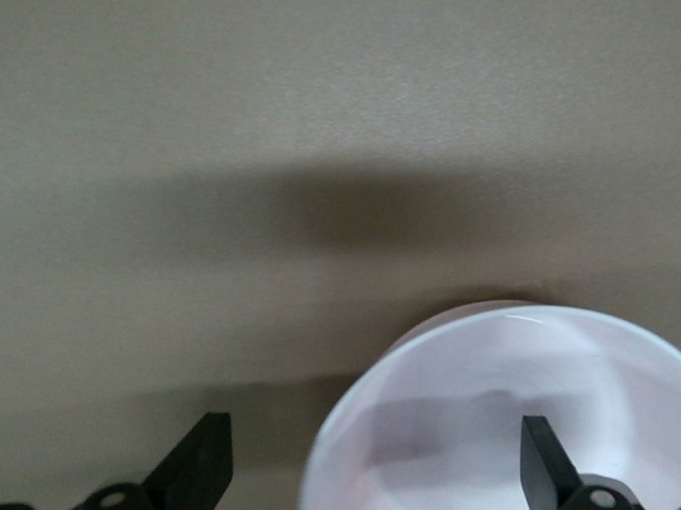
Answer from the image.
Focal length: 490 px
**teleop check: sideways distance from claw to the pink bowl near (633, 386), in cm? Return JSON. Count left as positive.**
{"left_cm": -8.7}

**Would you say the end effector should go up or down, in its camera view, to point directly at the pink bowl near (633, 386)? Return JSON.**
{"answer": "up"}

